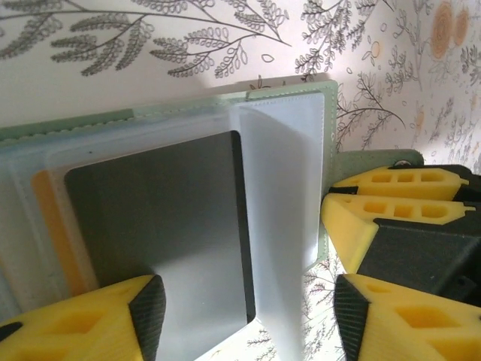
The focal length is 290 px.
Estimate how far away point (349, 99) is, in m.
0.163
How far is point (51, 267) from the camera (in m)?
0.086
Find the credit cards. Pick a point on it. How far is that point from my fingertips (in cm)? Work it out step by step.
Where the fingertips would meet: at (248, 288), depth ≈ 9.4 cm
Credit cards: at (158, 226), depth ≈ 9.9 cm
Forward = object depth - fingertip depth = 9.9 - 9.4 = 0.5 cm
Right of the fingertips ≈ -3.1 cm
Down from the fingertips ≈ -1.9 cm
Distance = √(forward² + right² + down²) = √(0.5² + (-3.1)² + (-1.9)²) = 3.7 cm
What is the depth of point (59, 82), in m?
0.077
